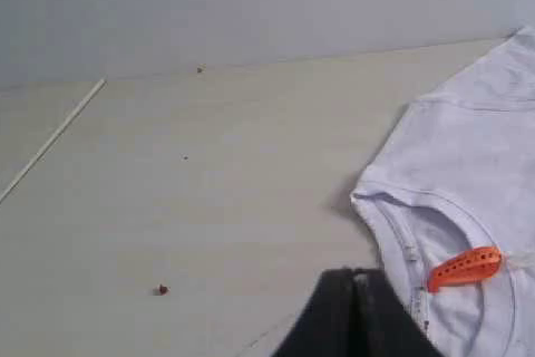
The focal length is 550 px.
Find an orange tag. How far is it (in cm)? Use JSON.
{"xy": [465, 268], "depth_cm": 34.5}
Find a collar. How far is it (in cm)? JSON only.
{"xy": [437, 215], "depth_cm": 40.7}
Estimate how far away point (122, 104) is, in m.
0.65
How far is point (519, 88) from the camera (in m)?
0.56
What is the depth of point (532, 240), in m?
0.38
